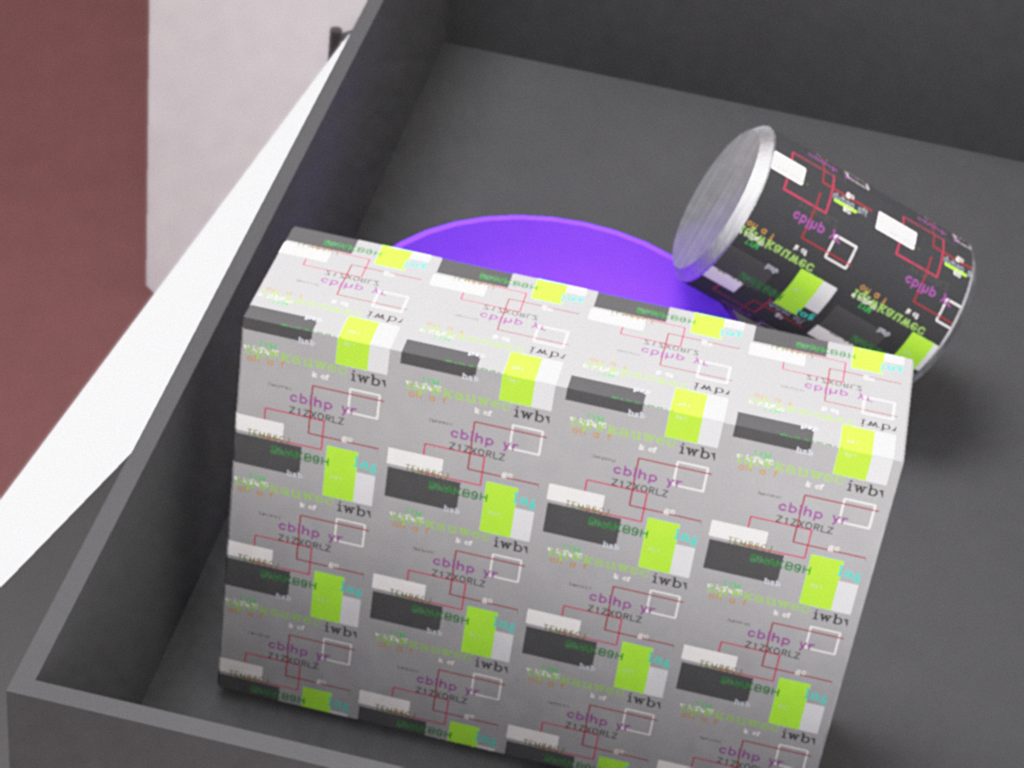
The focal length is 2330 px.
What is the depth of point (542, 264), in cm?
103.4
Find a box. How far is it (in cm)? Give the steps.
Pixel: (549, 513)
Endpoints: (234, 454), (866, 591)
Apparent size = √((866 - 234)² + (591 - 454)²) = 647 px
True size ≈ 21.8 cm
Distance from the camera = focal length · true size / apparent size = 2330 · 21.8 / 647 = 78.5 cm
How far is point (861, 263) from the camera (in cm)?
95.6
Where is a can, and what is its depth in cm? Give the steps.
Pixel: (822, 253)
Endpoints: (697, 187), (954, 334)
Apparent size = √((954 - 697)² + (334 - 187)²) = 296 px
True size ≈ 12.6 cm
Distance from the camera = focal length · true size / apparent size = 2330 · 12.6 / 296 = 99.2 cm
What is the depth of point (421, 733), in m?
0.85
